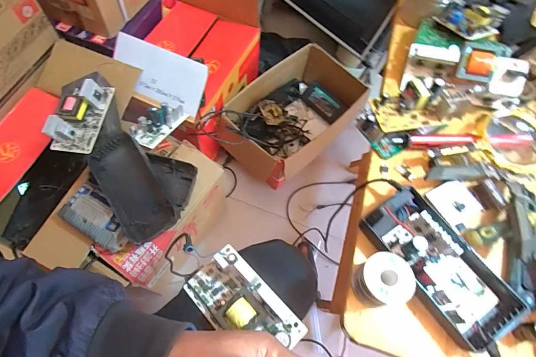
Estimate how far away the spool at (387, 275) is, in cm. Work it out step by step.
Edge pixels: (351, 281), (416, 281)
Real size ≈ 7.5 cm
Apparent size = 416 - 351 = 65 px
Focal length ≈ 330 px
Depth = focal length · real size / apparent size = 330 · 7.5 / 65 = 38.1 cm
